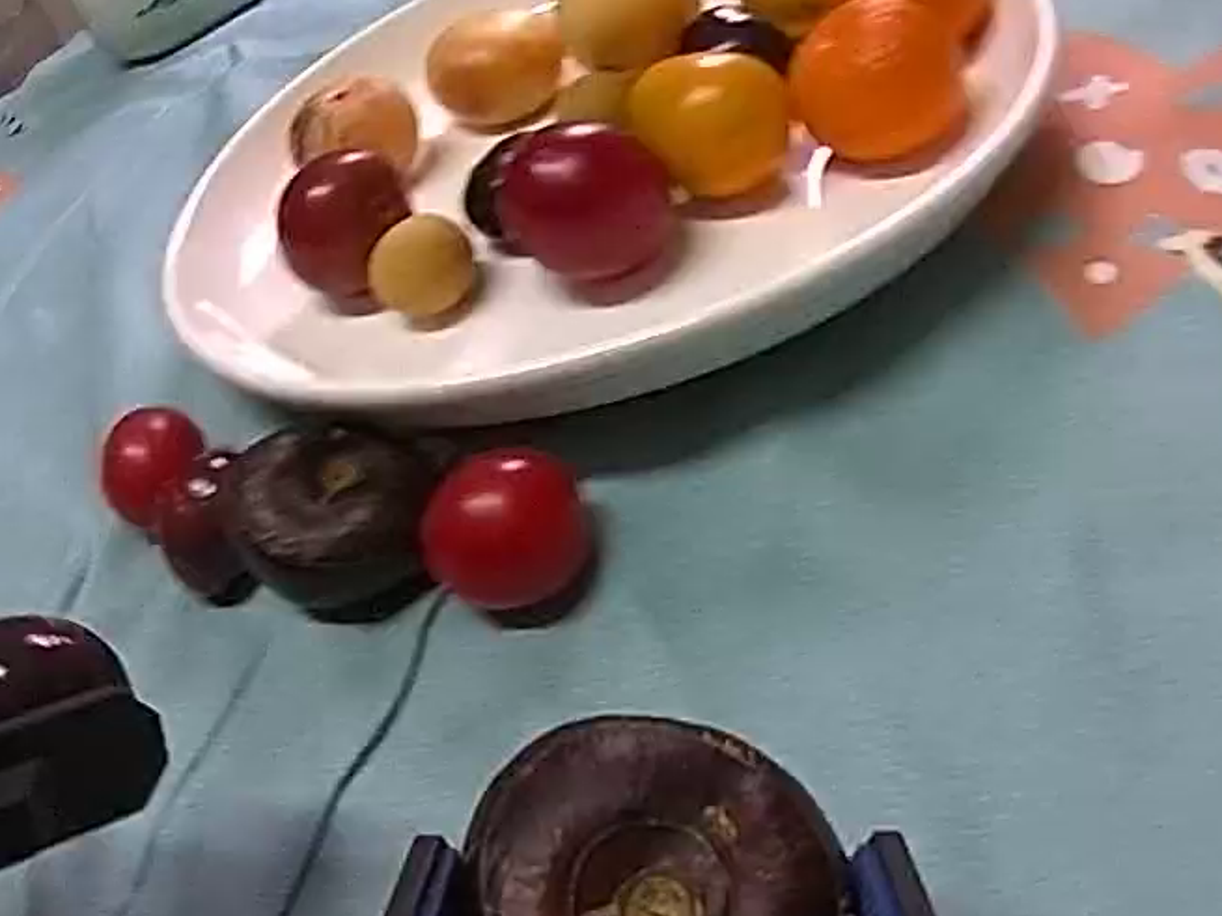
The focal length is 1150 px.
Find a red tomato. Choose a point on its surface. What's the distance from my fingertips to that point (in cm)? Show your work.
Where the fingertips would meet: at (676, 895), depth ~ 12.9 cm
Red tomato: at (510, 515), depth ~ 21.0 cm
Forward = object depth - fingertip depth = 21.0 - 12.9 = 8.1 cm
Right of the fingertips ~ -3.0 cm
Down from the fingertips ~ -4.8 cm
Straight-line distance = sqrt(forward**2 + right**2 + down**2) = sqrt(8.1**2 + (-3.0)**2 + (-4.8)**2) = 9.9 cm
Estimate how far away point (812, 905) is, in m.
0.108
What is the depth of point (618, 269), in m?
0.259
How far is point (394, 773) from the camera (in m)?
0.207
